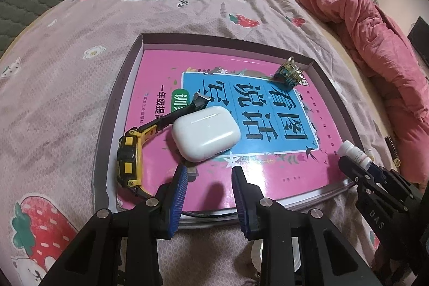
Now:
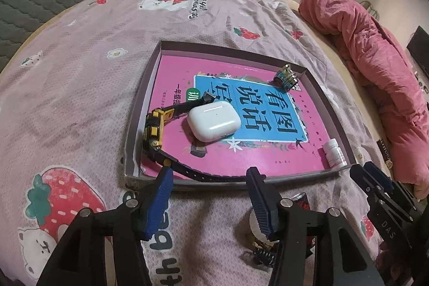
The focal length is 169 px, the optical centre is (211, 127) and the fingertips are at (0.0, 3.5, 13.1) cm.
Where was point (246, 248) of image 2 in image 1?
[248, 278]
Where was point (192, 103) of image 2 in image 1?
[179, 113]
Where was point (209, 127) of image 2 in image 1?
[199, 144]
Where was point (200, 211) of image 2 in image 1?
[192, 247]
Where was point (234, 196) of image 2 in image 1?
[232, 228]
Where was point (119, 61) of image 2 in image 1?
[95, 61]
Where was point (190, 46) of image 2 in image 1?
[178, 37]
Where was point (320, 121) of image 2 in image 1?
[331, 122]
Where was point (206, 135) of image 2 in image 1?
[195, 155]
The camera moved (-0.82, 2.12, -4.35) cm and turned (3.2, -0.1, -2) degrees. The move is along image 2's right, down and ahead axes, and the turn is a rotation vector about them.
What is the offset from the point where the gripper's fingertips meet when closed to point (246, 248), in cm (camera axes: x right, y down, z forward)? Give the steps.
Match in image 1: (248, 278)
Lens distortion: too large to triangulate
Depth by eye ≈ 14.1 cm
Right of the camera ≈ 3.8 cm
Down from the camera ≈ 12.8 cm
From the fingertips = (right, down, depth) − fingertips = (3.8, 12.8, 14.1) − (0.0, 3.5, 13.1) = (3.8, 9.3, 1.0) cm
Is that point where the fingertips would close? no
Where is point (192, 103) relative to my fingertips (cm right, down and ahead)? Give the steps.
Match in image 1: (179, 113)
Lens distortion: small
Corrected for the turn = (179, 113) rotated by (-3.2, 0.1, 2) degrees = (180, 121)
Parallax in y = 121 − 103 = 18 px
Pixels from centre = 121 − 127 = -6 px
Depth = (focal length × move down − pixels from centre × move ahead) ÷ parallax = (169 × 2.12 − (-6) × (-4.35)) ÷ 18 = (358.28 − 26.1) ÷ 18 = 332.18 ÷ 18 = 18.5 cm
Right of the camera = (x − centre x) × depth ÷ focal length = (192 − 211) × 18.5 ÷ 169 = -2.1 cm
Down from the camera = (y − centre y) × depth ÷ focal length = (103 − 127) × 18.5 ÷ 169 = -2.6 cm
From the fingertips = (right, down, depth) − fingertips = (-2.1, -2.6, 18.5) − (0.0, 3.5, 13.1) = (-2.1, -6.1, 5.4) cm
Is that point where the fingertips would close? no
